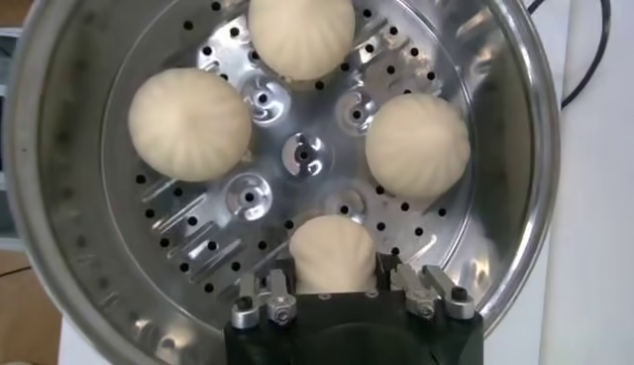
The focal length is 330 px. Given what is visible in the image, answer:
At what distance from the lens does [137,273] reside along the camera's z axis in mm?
221

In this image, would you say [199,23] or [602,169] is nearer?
[199,23]

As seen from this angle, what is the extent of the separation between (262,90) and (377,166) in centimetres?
10.1

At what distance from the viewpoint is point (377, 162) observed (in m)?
0.229

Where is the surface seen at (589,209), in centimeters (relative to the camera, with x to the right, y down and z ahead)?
(34.9, 2.7, 41.6)

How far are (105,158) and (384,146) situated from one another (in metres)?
0.191

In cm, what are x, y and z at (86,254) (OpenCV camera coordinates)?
(-13.8, 3.9, 19.1)

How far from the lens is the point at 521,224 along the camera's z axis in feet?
0.692

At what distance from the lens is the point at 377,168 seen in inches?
9.07

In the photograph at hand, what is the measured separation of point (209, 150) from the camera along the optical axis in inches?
8.18

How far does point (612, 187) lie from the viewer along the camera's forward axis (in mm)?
421

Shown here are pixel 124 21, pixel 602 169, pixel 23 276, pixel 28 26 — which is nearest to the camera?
pixel 28 26

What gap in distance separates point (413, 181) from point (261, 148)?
11.2 centimetres

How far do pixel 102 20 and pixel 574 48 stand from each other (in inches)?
20.96

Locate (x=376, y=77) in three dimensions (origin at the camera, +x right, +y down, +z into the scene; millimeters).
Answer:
(44, -84, 248)

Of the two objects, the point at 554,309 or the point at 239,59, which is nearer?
the point at 239,59

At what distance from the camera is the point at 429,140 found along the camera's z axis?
0.210 metres

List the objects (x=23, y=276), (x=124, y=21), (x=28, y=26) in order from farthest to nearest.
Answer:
(x=23, y=276)
(x=124, y=21)
(x=28, y=26)

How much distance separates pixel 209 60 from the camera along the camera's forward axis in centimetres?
23.6

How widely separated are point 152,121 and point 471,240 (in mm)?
235

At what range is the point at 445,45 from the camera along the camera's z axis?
9.44 inches

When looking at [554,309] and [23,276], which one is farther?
[23,276]

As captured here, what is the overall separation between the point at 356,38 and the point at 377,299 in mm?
190
